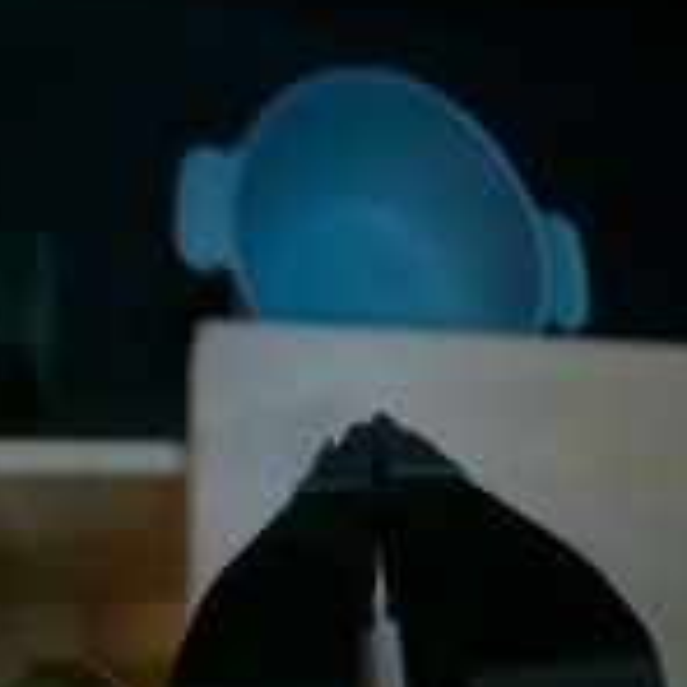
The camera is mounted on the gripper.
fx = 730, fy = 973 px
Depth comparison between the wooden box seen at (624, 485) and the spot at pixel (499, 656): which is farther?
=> The wooden box seen at (624, 485)
